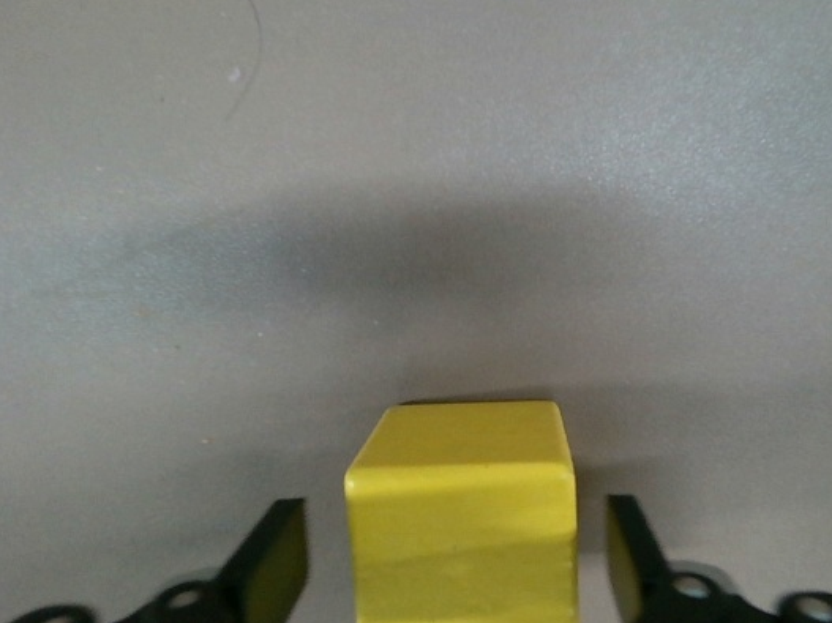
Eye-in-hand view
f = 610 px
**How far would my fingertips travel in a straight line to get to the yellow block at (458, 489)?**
About 4.2 centimetres from the yellow block at (458, 489).

